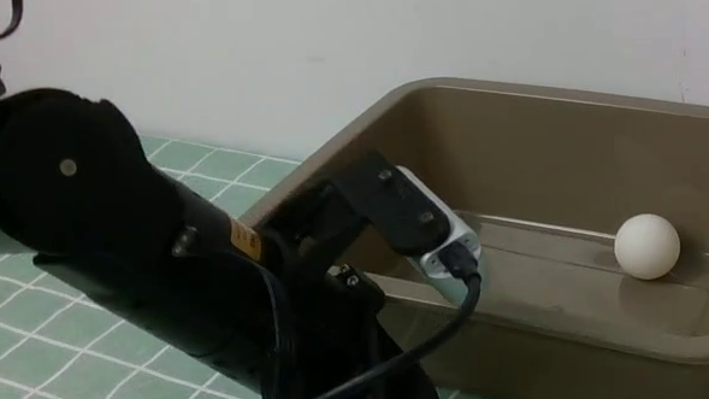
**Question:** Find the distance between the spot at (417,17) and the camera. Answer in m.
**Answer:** 0.741

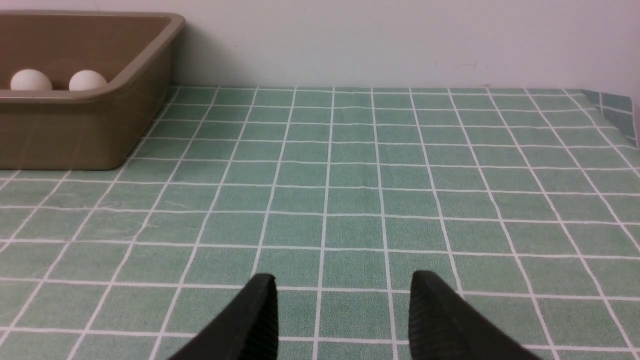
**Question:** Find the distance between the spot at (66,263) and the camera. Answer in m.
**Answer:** 0.326

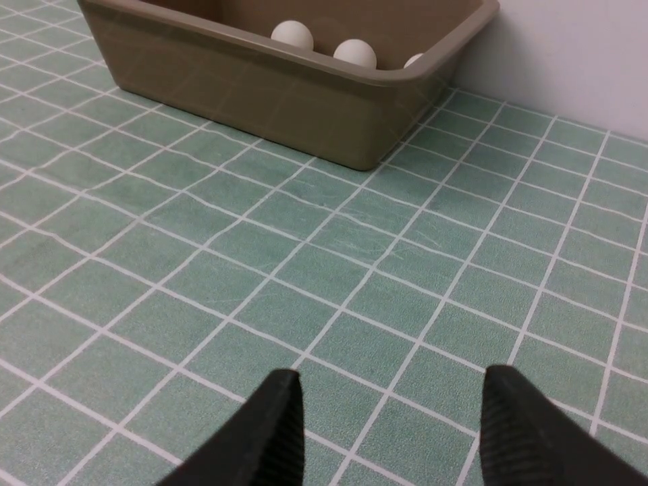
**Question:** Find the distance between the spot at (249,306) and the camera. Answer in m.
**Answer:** 0.343

